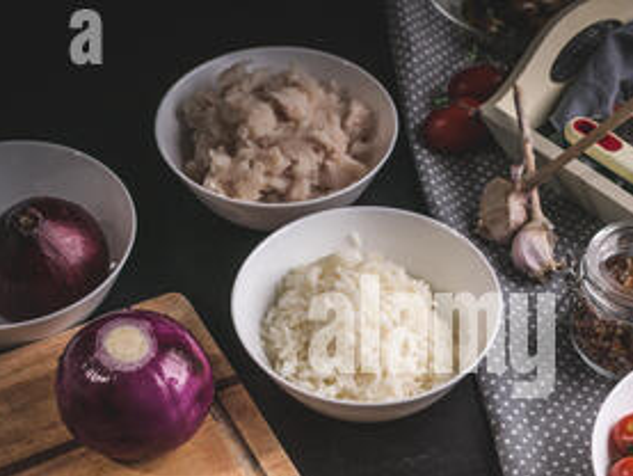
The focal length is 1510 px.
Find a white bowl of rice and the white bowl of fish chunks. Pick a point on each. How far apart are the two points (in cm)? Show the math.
White bowl of rice: at (366, 312), depth ≈ 80.7 cm
White bowl of fish chunks: at (277, 133), depth ≈ 87.2 cm
Offset across the image ≈ 11.9 cm
Depth offset = 87.2 - 80.7 = 6.5 cm
Straight-line distance = √(offset across the image² + depth offset²) = √(11.9² + 6.5²) = 13.6 cm
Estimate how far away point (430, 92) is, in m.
0.957
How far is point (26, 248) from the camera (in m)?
0.801
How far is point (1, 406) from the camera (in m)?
0.811
